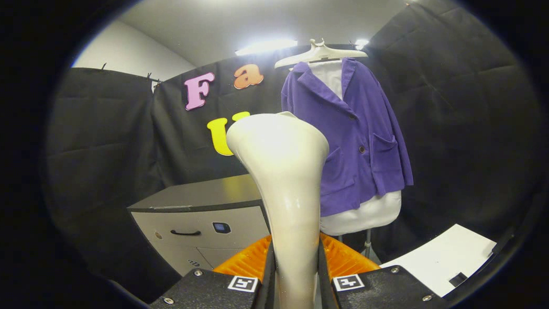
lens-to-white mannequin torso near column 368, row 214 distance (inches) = 18.4
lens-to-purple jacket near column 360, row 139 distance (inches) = 18.7
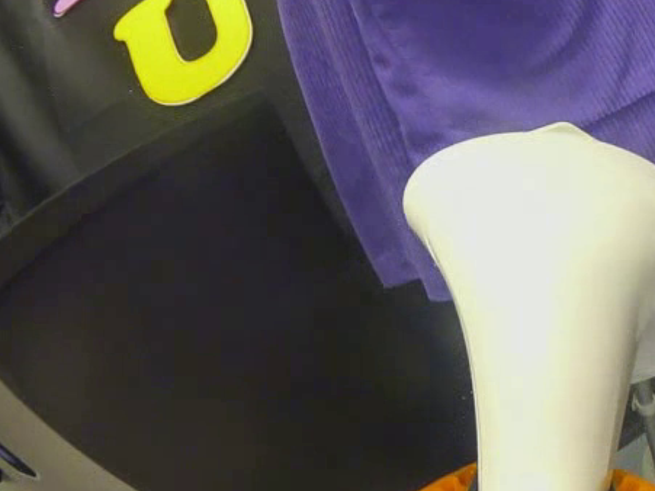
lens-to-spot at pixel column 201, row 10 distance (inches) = 29.6
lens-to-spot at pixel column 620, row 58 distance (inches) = 6.7
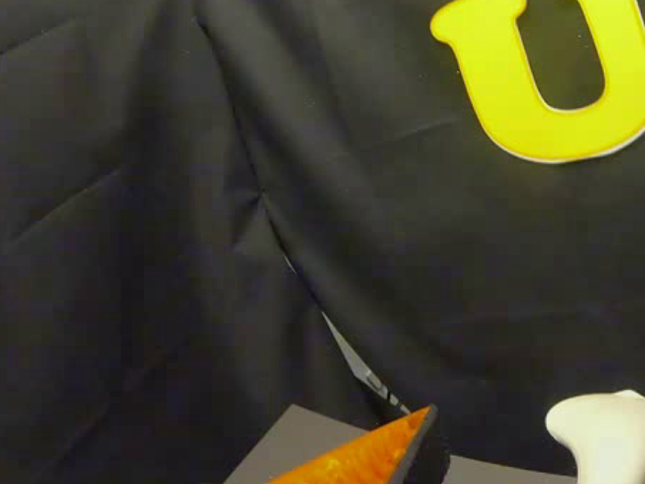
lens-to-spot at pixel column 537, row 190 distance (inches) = 24.4
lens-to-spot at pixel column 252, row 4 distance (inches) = 31.7
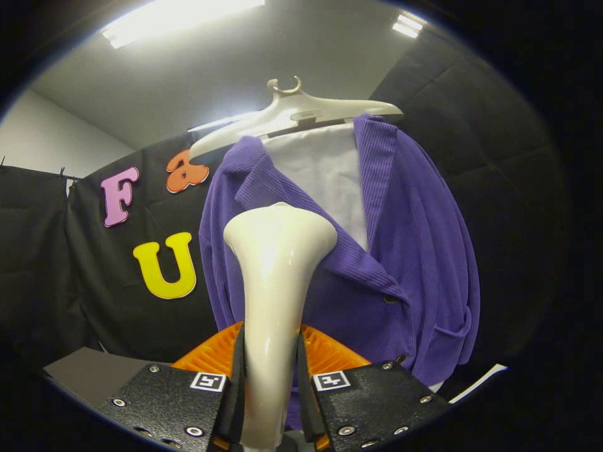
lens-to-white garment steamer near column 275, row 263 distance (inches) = 4.9
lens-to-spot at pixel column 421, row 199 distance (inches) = 7.7
